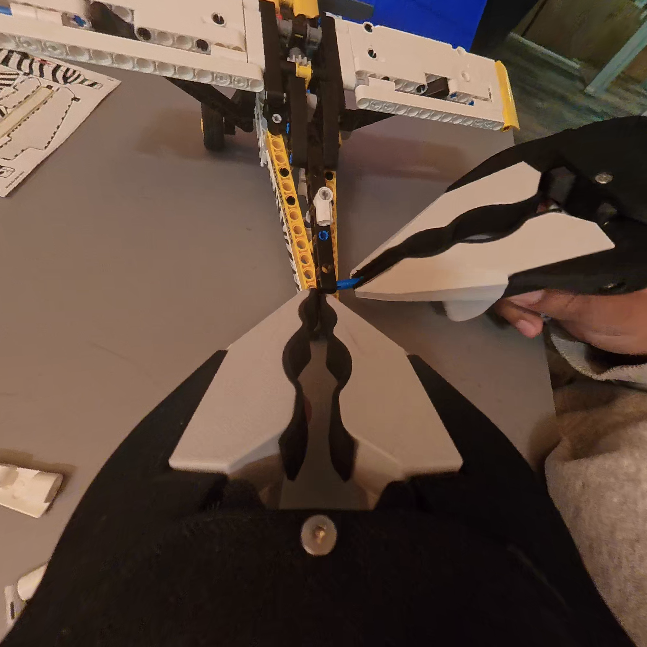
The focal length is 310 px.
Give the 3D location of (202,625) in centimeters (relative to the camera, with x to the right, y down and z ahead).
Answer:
(-1.6, 4.0, 4.1)

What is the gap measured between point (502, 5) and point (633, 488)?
2.786m

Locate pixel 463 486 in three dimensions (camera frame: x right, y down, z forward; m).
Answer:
(0.028, 0.032, 0.061)

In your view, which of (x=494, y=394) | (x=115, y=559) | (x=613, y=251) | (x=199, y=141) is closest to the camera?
(x=115, y=559)

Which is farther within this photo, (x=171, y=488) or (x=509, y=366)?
(x=509, y=366)

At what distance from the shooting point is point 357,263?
0.736 feet

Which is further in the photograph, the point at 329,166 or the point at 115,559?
the point at 329,166

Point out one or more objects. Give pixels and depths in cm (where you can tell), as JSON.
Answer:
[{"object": "Lego plane model", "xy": [303, 212]}, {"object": "small blue pin", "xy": [348, 283], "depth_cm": 15.3}, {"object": "black beam", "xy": [324, 232], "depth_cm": 15.1}, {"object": "grey table", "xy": [124, 275], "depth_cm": 17.5}]

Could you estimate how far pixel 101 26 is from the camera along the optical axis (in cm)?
13.2

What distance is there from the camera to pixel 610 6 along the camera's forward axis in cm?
288.4

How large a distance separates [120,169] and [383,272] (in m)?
0.194

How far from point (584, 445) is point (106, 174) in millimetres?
349

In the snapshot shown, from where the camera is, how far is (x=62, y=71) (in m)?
0.237

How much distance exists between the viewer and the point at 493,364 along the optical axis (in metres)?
0.213

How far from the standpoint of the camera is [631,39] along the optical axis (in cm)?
253.4

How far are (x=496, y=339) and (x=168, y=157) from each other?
0.274 meters

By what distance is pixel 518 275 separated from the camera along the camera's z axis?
123 mm

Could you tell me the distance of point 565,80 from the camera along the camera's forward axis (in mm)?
2891
